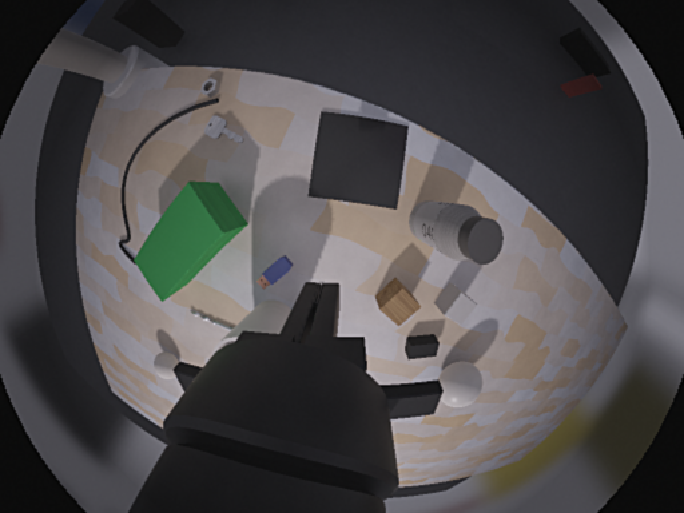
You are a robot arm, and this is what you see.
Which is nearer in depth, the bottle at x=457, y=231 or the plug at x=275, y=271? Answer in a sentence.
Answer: Of the two, the bottle at x=457, y=231 and the plug at x=275, y=271, the one nearest the camera is the bottle.
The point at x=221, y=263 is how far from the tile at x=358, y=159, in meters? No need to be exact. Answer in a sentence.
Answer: From the tile at x=358, y=159 to the point at x=221, y=263 it is 0.18 meters.
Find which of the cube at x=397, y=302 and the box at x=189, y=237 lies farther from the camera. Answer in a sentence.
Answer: Comparing the box at x=189, y=237 and the cube at x=397, y=302, the more distant object is the cube.
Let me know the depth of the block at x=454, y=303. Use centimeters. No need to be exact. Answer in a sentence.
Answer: Measured from the camera, the block at x=454, y=303 is 21 centimeters away.
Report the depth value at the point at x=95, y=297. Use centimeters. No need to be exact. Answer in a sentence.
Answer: Along the camera's viewing axis, the point at x=95, y=297 is 24 centimeters out.
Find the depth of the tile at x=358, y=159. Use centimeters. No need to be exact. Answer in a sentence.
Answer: The z-distance from the camera to the tile at x=358, y=159 is 20 centimeters.
